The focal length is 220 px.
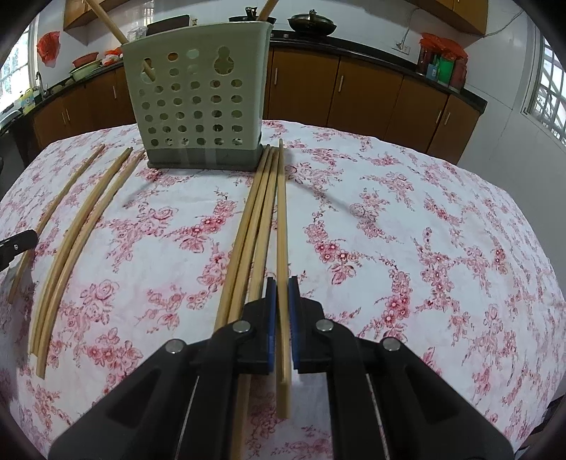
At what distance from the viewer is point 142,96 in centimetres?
14.3

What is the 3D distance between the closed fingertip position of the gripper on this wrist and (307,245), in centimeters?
4.4

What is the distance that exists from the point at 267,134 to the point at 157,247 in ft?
0.667

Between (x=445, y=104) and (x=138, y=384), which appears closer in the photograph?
(x=138, y=384)

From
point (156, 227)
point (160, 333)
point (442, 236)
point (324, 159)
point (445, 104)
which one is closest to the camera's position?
point (160, 333)

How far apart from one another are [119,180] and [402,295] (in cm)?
29.3

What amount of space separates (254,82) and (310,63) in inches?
47.34

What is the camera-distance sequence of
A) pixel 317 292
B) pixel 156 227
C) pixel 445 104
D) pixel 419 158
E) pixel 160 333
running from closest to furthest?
pixel 160 333
pixel 317 292
pixel 156 227
pixel 419 158
pixel 445 104

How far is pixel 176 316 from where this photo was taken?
0.114 metres

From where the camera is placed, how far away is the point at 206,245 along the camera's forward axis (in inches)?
5.93

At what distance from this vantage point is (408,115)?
112.9 centimetres

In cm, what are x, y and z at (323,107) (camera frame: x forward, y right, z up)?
(119.0, 26.5, 77.2)

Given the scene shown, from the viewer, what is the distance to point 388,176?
24.3 cm

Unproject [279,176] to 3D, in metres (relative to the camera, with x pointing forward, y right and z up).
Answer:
(0.205, -0.002, 0.053)

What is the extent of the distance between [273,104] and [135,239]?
1.318m

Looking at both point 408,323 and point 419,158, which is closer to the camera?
point 408,323

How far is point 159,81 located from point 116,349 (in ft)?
0.684

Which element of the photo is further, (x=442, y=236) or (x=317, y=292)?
(x=442, y=236)

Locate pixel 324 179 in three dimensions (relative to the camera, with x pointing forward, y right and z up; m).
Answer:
(0.216, 0.044, 0.052)

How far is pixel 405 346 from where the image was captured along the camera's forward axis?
61 mm

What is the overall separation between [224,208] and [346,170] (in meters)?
0.146

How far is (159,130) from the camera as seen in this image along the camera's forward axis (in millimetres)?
176

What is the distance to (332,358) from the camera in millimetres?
61

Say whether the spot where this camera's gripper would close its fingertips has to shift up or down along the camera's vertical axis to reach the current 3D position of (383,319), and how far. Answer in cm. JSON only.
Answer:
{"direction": "down", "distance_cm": 2.2}

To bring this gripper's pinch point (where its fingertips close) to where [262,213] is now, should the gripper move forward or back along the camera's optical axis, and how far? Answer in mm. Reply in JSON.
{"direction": "forward", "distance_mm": 42}

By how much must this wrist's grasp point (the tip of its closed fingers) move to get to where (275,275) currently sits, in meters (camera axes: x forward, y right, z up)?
(0.012, -0.005, 0.007)

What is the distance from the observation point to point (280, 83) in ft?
3.553
